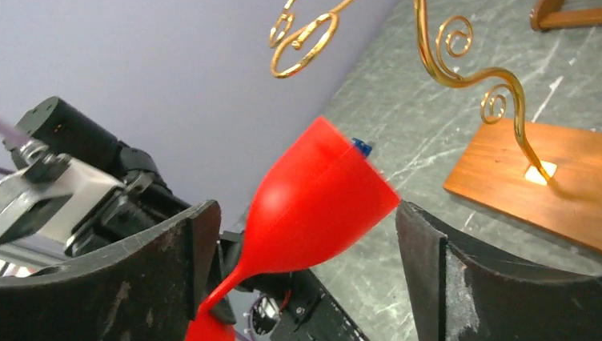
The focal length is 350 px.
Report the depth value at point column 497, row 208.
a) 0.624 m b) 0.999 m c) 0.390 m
c
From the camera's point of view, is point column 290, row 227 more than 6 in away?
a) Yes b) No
a
